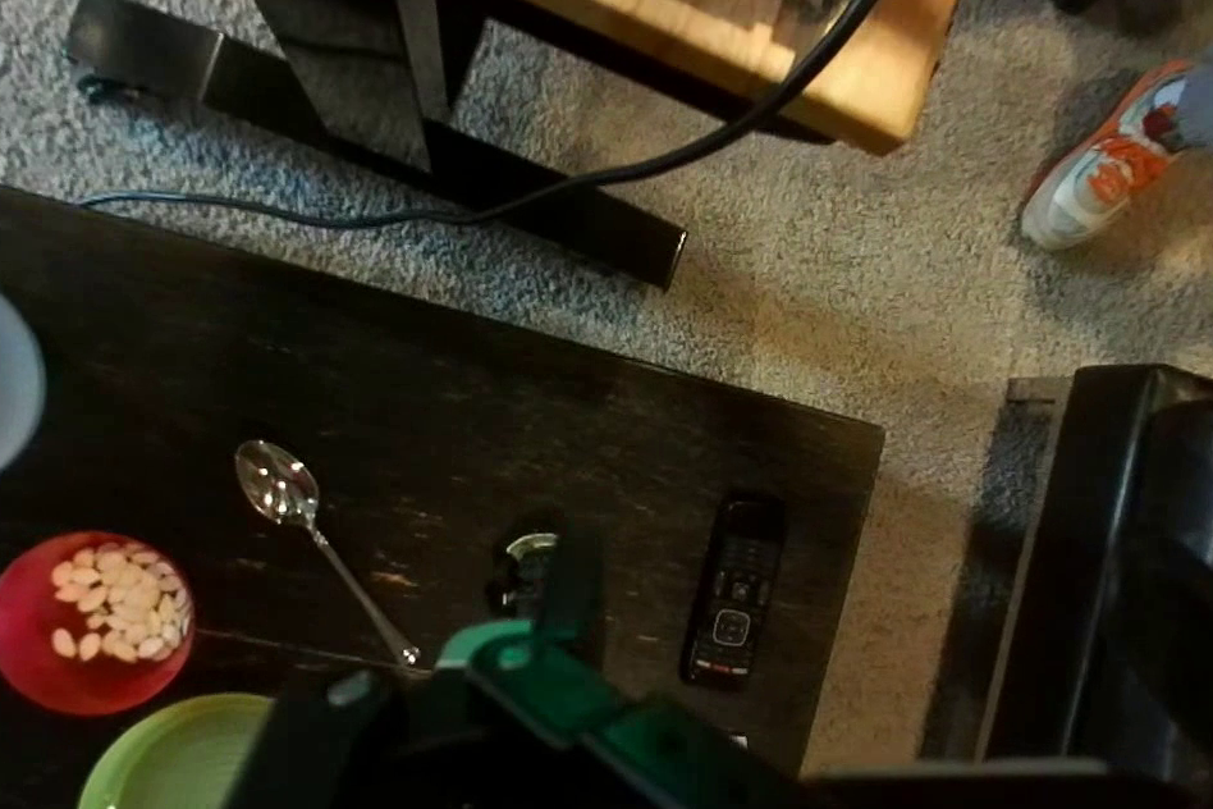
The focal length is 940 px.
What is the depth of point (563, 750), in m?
0.096
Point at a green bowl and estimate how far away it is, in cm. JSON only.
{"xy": [159, 792], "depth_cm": 66.0}
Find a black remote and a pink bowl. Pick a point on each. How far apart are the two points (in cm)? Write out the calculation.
Black remote: pixel (735, 592), depth ≈ 71.5 cm
Pink bowl: pixel (26, 638), depth ≈ 62.6 cm
Offset across the image ≈ 47.7 cm
Depth offset = 71.5 − 62.6 = 8.9 cm
Distance = √(offset across the image² + depth offset²) = √(47.7² + 8.9²) = 48.5 cm
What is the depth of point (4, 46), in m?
0.968
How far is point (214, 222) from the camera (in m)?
1.022
